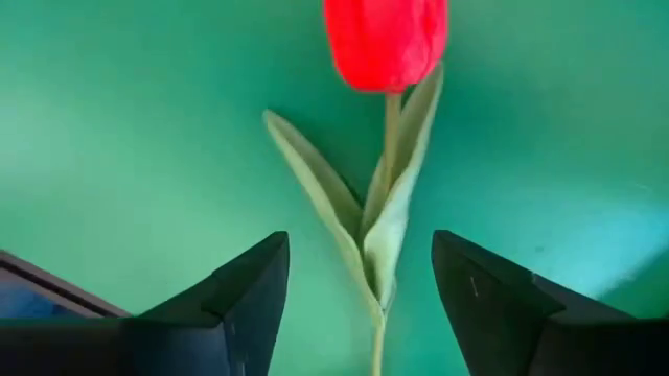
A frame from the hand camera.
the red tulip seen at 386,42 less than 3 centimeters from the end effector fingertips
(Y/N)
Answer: N.
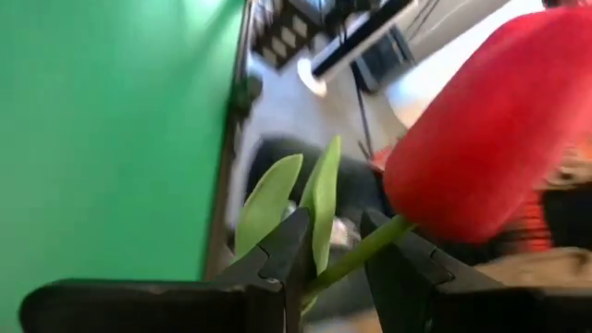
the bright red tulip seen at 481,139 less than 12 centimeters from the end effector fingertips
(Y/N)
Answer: Y.
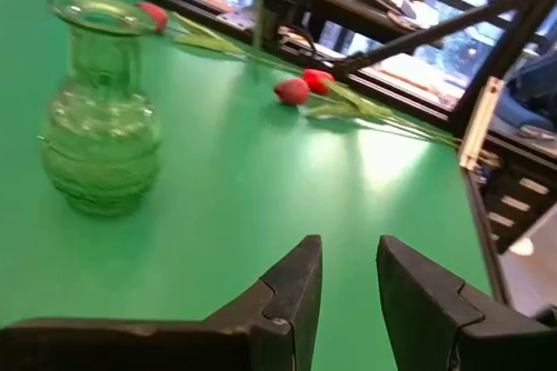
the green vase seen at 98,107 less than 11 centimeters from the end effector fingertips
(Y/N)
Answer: N.
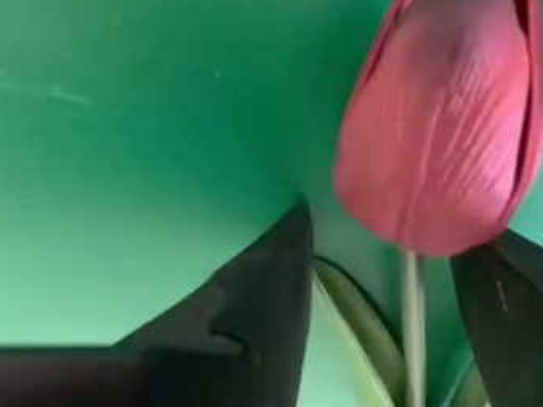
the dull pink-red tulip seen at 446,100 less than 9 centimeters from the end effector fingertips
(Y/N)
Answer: Y.
